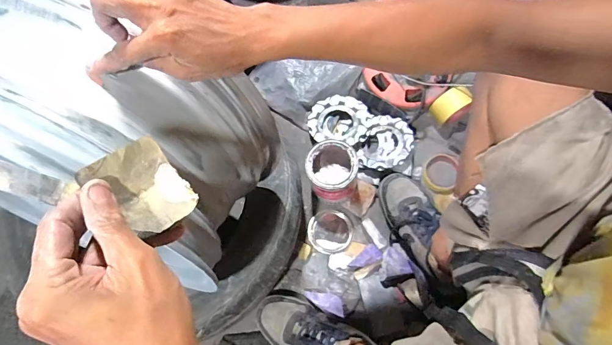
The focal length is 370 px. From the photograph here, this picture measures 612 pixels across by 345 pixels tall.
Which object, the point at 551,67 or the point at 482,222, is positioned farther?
the point at 482,222

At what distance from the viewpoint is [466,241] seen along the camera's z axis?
528mm

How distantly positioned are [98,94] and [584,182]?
576 mm

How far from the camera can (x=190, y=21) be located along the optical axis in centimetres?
33.0

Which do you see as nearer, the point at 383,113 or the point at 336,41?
the point at 336,41

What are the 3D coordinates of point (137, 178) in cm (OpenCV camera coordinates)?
(-11.7, 0.4, 25.7)

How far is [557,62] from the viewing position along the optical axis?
30.0 cm

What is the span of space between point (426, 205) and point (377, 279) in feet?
0.607

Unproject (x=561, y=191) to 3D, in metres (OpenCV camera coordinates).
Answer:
(0.334, 0.024, 0.482)

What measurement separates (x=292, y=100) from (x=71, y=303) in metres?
0.723

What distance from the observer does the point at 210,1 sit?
34.9 centimetres

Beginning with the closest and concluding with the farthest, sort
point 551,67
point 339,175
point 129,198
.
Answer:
point 129,198 < point 551,67 < point 339,175

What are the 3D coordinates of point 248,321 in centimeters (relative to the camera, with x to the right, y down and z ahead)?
(-11.6, 30.0, 74.4)

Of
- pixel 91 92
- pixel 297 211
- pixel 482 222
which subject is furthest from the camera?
pixel 297 211

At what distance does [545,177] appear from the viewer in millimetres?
492

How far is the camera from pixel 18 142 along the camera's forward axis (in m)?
0.308

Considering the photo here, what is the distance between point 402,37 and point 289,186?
37.2 cm

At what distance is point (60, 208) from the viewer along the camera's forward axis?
223mm

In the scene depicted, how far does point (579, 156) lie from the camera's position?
471 millimetres

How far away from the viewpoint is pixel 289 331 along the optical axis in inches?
26.67

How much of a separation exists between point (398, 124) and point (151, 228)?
0.693 metres

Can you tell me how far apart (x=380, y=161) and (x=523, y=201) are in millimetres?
352

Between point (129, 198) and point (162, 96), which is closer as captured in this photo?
point (129, 198)
